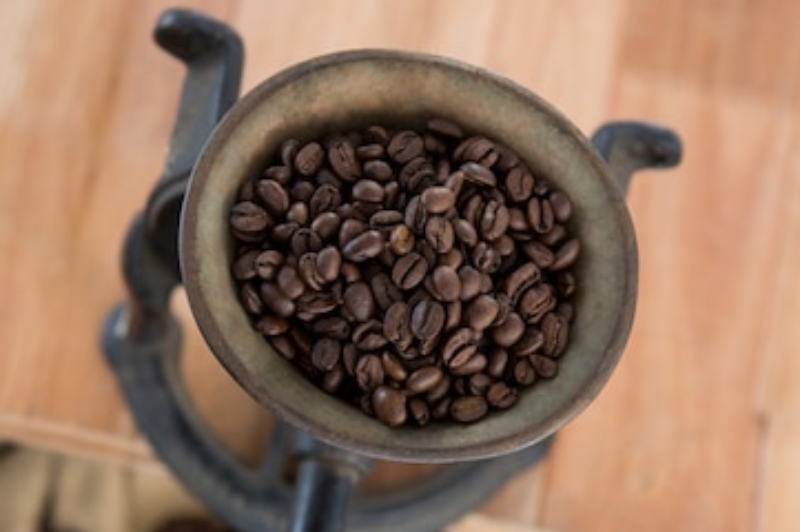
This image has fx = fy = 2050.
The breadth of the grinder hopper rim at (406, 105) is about 12 cm.
